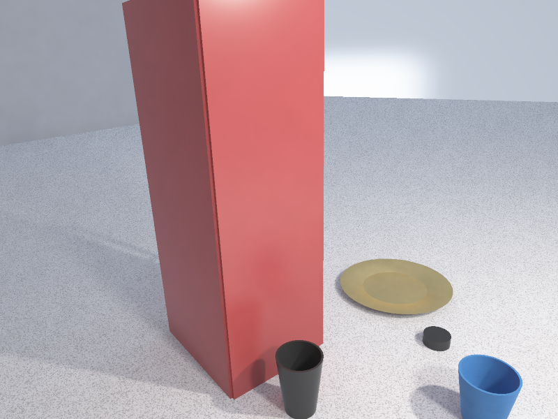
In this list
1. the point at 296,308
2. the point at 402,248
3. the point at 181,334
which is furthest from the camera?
the point at 402,248

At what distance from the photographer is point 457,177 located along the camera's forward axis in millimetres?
1731

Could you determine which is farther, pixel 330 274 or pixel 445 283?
pixel 330 274

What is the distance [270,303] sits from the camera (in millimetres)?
628

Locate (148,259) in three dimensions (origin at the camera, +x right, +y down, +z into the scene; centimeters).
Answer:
(-34.6, 13.2, 109.6)

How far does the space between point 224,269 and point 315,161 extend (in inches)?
8.05

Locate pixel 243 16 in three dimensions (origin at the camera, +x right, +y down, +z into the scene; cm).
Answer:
(-4.2, -22.5, 48.3)

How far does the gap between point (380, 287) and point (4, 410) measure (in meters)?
0.715

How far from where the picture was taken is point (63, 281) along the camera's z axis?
997 millimetres

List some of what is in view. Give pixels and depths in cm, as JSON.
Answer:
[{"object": "plate", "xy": [396, 286], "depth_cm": 91.8}, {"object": "cup", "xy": [299, 382], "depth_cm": 56.0}, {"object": "cap", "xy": [436, 339], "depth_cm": 72.1}]

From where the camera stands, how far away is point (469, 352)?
714 millimetres

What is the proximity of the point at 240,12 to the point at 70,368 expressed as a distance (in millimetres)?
631

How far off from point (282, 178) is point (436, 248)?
0.681 m

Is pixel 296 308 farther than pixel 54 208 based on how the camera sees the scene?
No

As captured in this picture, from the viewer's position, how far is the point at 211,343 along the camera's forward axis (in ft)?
2.103

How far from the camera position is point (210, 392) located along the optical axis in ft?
2.126

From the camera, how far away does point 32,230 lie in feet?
4.340

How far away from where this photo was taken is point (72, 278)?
1.012m
